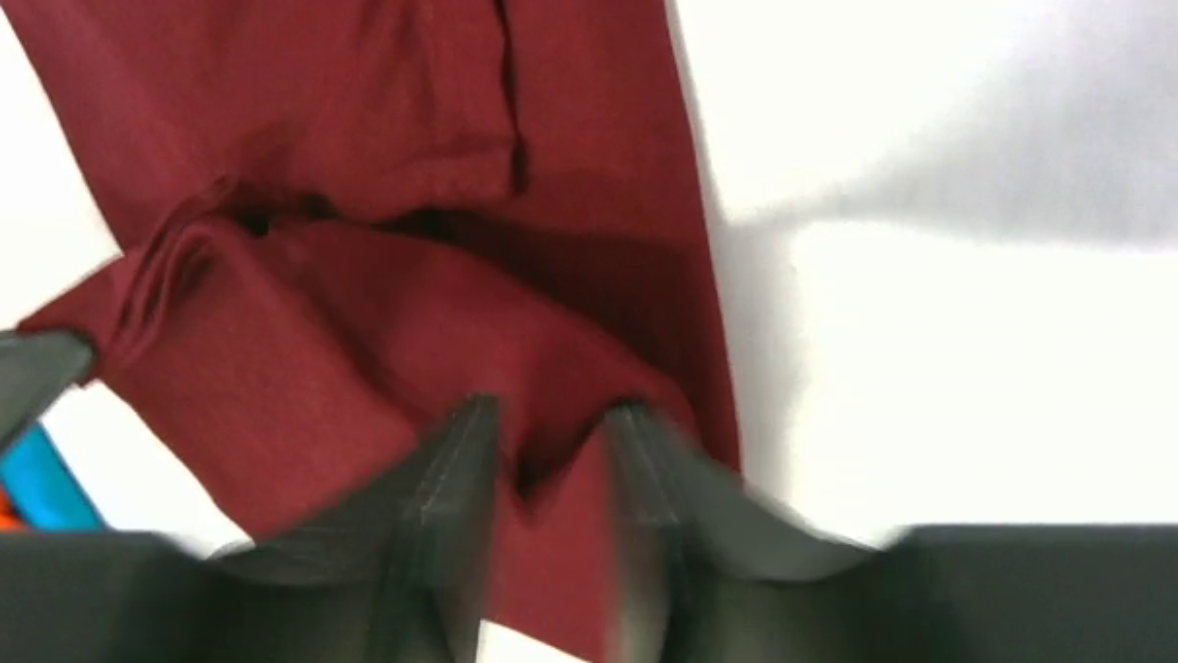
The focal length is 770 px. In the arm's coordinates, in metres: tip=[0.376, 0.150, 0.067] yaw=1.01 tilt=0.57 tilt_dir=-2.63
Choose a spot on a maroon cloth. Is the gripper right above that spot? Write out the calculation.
Maroon cloth: at (323, 129)
Going straight down, the gripper lands at: (652, 262)
Gap right in the image ~ -0.103 m
Gap up in the image ~ 0.014 m
Image right, in the arm's axes = (cos(yaw), sin(yaw)) = (cos(1.01), sin(1.01)) = (0.532, 0.847)
Image up, in the arm's axes = (-sin(yaw), cos(yaw)) = (-0.847, 0.532)
Move = gap right * image right + gap up * image up = -0.103 * (0.532, 0.847) + 0.014 * (-0.847, 0.532) = (-0.067, -0.080) m
Goal = tip + move = (0.376, 0.150) + (-0.067, -0.080) = (0.309, 0.070) m
Distance to move = sqrt((-0.067)**2 + (-0.080)**2) = 0.104 m
Lined up (within 0.02 m)? 0.104 >= 0.02, so no
